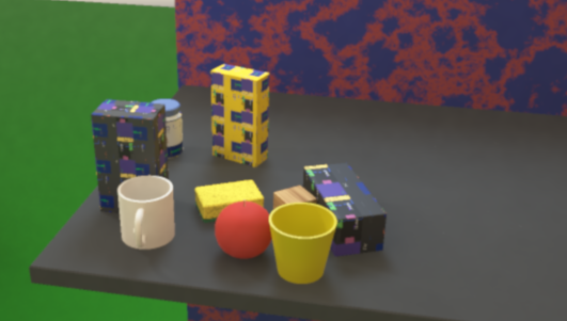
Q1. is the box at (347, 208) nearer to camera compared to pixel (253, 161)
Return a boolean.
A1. true

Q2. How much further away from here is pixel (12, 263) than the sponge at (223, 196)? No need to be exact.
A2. approximately 1.3 metres

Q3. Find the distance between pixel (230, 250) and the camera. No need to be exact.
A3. approximately 0.9 metres

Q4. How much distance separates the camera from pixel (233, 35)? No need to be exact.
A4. approximately 1.5 metres

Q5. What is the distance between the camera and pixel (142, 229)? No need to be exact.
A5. approximately 1.0 metres

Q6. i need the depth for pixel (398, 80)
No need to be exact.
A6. approximately 1.5 metres

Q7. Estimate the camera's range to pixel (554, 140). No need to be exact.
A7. approximately 1.4 metres

